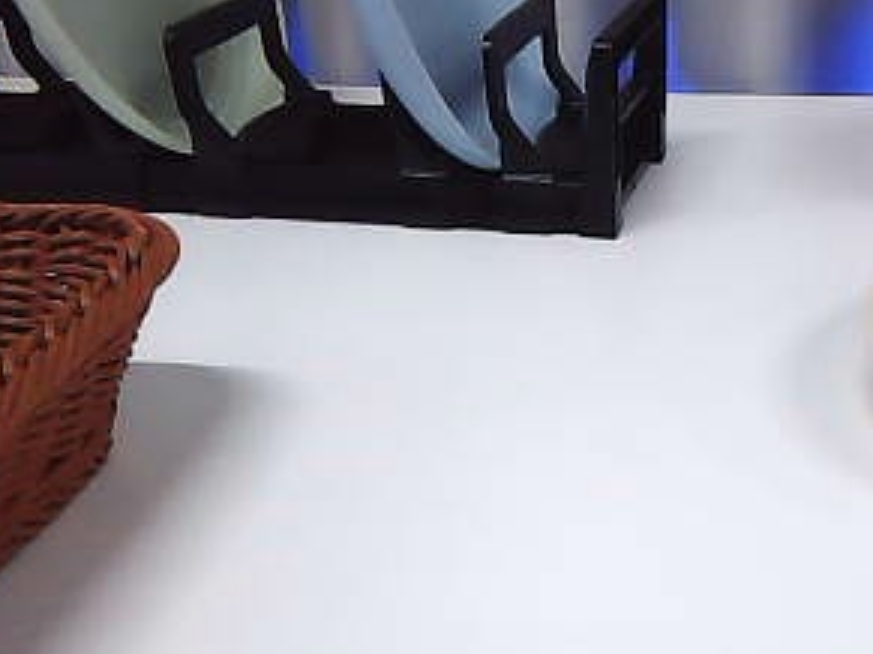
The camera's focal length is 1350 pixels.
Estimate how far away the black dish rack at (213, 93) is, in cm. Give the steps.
True size ≈ 9.0 cm
Opposite edges: (213, 214), (214, 7)
Apparent size = sqrt((214 - 213)^2 + (214 - 7)^2) = 207 px
Distance from the camera = focal length * true size / apparent size = 1350 * 9.0 / 207 = 58.7 cm
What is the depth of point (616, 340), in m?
0.475
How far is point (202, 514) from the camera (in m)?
0.383
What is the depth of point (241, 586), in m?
0.353
